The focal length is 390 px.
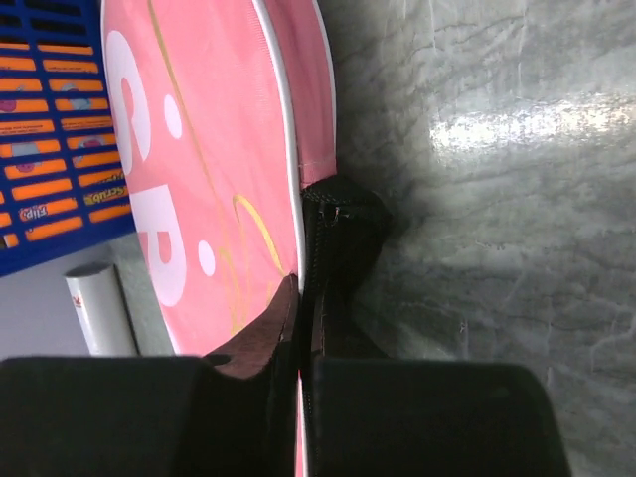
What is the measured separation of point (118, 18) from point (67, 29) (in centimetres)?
14.1

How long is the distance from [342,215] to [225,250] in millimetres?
87

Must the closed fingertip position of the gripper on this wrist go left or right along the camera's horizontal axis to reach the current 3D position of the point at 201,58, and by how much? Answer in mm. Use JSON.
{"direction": "left", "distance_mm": 43}

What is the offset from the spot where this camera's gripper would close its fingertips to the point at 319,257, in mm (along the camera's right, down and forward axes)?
(3, -12, -28)

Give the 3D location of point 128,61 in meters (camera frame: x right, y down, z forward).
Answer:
(-0.108, -0.096, 0.212)

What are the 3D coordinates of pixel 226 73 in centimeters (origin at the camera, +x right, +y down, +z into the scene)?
(-3.6, -5.9, 14.0)

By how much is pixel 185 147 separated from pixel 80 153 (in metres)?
0.175

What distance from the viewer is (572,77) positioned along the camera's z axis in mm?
79

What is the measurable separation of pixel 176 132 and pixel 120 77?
7.4 cm

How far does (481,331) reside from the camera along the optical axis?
0.370ft

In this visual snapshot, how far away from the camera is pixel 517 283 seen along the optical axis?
101 mm

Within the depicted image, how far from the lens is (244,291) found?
0.583ft

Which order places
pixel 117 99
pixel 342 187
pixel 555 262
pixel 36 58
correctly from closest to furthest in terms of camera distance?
1. pixel 555 262
2. pixel 342 187
3. pixel 117 99
4. pixel 36 58

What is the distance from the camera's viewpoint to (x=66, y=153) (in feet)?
0.979

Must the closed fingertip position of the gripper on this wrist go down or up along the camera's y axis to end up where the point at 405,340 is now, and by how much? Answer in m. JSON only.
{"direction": "down", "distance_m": 0.018}

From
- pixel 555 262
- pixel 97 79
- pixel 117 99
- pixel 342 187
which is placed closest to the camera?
pixel 555 262

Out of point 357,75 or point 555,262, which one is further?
point 357,75

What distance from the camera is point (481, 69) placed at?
93 mm

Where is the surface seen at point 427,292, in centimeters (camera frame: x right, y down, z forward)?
(3.3, 1.8, 12.5)

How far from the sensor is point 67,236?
302 millimetres

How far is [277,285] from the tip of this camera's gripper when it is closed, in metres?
0.013

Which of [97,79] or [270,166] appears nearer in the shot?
[270,166]

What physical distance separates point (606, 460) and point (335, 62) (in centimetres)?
13.5

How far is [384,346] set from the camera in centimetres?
14.9

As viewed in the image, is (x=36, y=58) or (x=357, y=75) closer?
(x=357, y=75)

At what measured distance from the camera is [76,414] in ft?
0.101
